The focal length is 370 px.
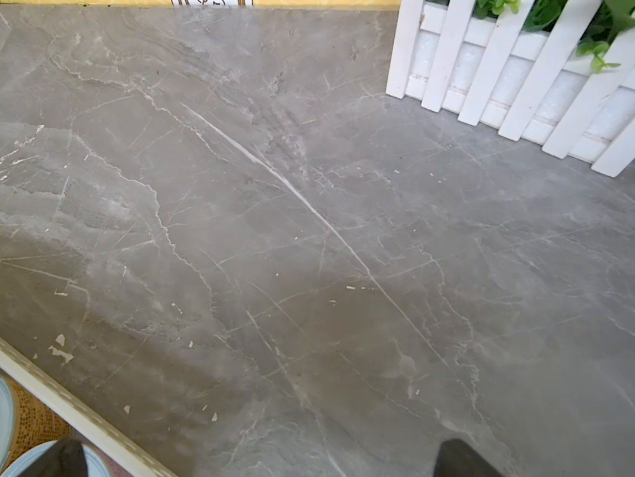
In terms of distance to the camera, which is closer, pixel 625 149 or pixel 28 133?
pixel 625 149

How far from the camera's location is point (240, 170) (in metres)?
0.355

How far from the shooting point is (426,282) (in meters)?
0.305

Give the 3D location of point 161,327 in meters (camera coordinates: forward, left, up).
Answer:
(0.277, 0.124, -0.066)

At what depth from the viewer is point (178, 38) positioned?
45.6cm

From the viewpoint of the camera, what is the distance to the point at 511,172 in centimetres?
35.7

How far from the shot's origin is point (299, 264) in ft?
1.013

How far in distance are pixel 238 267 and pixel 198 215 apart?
0.065m

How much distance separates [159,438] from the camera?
240 mm

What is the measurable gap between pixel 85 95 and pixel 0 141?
107 mm

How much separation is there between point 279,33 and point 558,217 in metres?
0.344

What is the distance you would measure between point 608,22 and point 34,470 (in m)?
0.372

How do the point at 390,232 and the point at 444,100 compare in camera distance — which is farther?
the point at 444,100

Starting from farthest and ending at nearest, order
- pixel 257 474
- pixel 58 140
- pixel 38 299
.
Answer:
pixel 58 140
pixel 38 299
pixel 257 474

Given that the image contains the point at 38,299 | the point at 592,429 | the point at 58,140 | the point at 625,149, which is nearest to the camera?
the point at 592,429

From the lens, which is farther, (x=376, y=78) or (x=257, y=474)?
(x=376, y=78)

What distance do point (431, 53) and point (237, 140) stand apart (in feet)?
0.620

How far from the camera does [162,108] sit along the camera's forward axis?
39.7 centimetres

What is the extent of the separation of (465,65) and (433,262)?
6.36 inches

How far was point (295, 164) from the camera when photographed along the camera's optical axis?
360 mm

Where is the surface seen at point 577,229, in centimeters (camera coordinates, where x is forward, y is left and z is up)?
(33.1, -19.5, 0.7)

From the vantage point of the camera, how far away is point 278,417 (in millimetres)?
252

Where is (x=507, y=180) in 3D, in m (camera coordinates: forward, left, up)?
(0.353, -0.155, 0.045)
